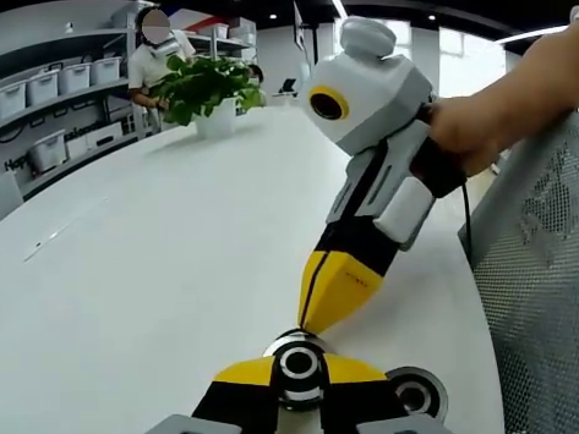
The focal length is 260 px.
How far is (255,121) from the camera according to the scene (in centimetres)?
111.3

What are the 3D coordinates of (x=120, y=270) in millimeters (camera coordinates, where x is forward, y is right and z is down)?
(226, -179, 52)

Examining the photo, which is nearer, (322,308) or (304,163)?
(322,308)

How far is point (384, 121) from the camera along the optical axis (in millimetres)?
143

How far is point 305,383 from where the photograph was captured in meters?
0.109

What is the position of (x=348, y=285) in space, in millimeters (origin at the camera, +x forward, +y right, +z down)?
(123, 29, 34)

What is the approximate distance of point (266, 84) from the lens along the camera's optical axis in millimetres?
5006

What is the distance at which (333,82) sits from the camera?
0.142 meters

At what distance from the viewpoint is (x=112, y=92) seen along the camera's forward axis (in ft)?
6.512

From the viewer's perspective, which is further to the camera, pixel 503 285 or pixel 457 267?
pixel 457 267

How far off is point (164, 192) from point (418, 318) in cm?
41.3

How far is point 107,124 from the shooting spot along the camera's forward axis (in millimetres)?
2130

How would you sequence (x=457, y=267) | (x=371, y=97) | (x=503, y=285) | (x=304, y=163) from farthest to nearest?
(x=304, y=163) > (x=457, y=267) > (x=503, y=285) > (x=371, y=97)

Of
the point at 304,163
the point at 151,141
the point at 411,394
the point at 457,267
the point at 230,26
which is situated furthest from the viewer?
the point at 230,26

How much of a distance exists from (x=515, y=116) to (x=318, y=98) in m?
0.153

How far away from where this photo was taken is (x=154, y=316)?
0.174 metres

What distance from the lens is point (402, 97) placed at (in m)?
0.125

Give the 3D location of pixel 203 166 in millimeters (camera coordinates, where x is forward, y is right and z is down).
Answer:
(520, -181, -107)

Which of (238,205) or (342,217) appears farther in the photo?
(238,205)

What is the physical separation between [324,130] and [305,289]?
0.111 meters

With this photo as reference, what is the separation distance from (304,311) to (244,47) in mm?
4522

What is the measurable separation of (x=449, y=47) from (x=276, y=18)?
355.7cm

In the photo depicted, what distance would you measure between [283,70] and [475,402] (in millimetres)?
5689
